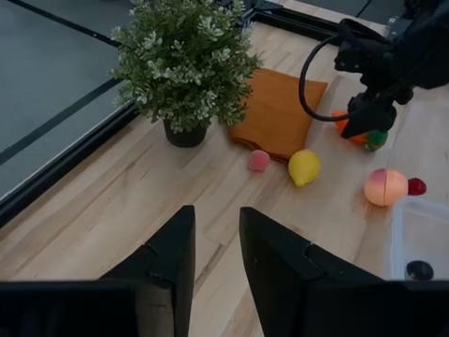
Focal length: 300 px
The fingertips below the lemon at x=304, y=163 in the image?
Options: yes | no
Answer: yes
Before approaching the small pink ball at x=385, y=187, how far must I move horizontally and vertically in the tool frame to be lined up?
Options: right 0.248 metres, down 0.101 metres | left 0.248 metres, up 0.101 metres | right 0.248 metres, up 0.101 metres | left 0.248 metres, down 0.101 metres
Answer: right 0.248 metres, down 0.101 metres
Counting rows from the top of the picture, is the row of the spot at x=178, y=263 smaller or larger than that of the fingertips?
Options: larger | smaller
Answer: larger
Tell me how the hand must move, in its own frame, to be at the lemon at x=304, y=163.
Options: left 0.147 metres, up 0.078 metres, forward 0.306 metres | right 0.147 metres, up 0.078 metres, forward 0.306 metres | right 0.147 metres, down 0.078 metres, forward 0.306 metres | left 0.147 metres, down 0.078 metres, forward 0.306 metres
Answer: right 0.147 metres, down 0.078 metres, forward 0.306 metres
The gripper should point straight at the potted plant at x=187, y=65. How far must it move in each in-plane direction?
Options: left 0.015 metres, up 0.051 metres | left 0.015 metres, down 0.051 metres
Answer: left 0.015 metres, up 0.051 metres
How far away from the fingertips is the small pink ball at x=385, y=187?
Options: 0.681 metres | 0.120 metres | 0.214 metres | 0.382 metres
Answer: 0.382 metres
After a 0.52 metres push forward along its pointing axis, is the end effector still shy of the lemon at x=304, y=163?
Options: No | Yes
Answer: No
